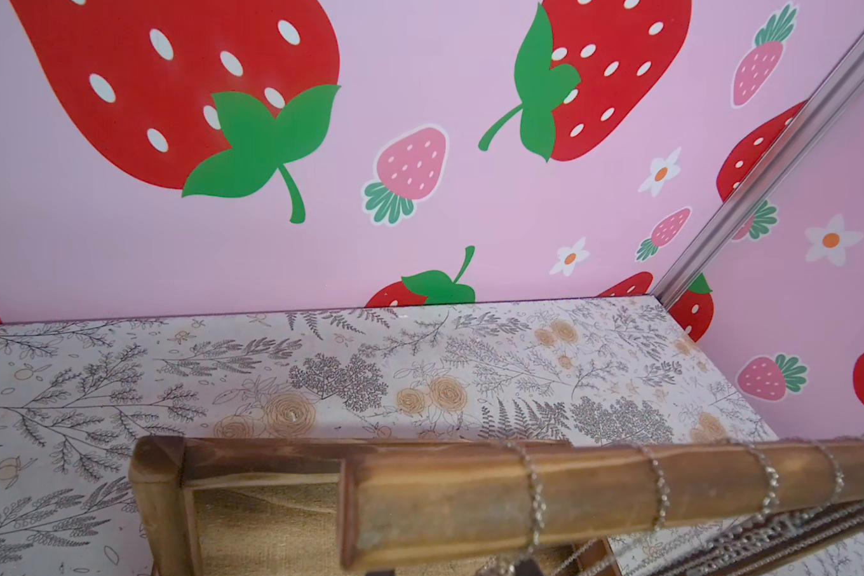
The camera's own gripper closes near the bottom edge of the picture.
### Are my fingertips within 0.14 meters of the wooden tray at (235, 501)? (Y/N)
N

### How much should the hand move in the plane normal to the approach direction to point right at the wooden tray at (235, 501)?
left: 0.151 meters and down: 0.134 meters

